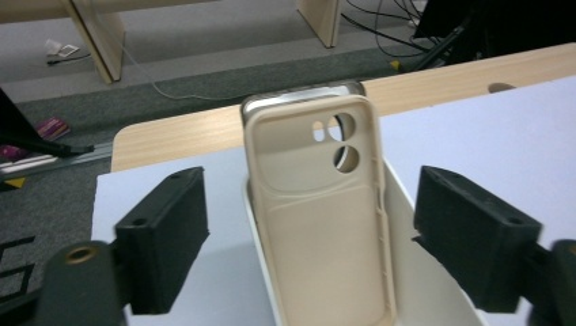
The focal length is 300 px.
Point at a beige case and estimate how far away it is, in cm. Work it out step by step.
Location: (317, 181)
Edge pixels: (255, 220), (383, 209)
Size in the image = sqrt((383 - 255)^2 + (220 - 209)^2) = 128 px
Real size ≈ 8.4 cm
Distance = focal length * real size / size in the image = 300 * 8.4 / 128 = 19.7 cm
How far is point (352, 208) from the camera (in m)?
0.194
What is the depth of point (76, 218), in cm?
99.9
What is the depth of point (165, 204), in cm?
7.5
